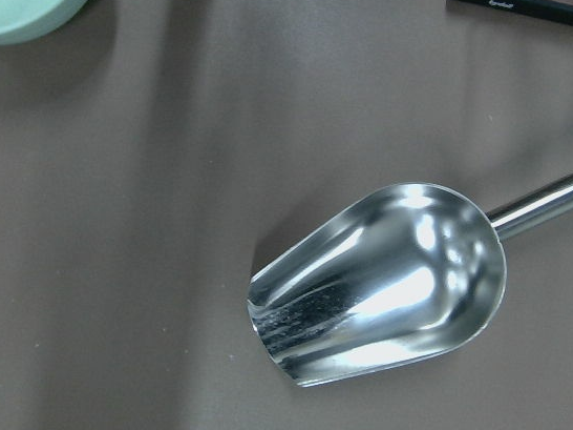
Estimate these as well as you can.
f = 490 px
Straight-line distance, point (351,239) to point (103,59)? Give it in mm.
About 187 mm, straight-line.

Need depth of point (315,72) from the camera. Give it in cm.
Around 30.6 cm.

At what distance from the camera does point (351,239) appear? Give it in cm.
Roughly 28.6 cm from the viewpoint.

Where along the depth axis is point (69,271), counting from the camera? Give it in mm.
294 mm, roughly.

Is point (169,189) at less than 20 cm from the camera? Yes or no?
No.

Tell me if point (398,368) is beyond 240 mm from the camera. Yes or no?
Yes.

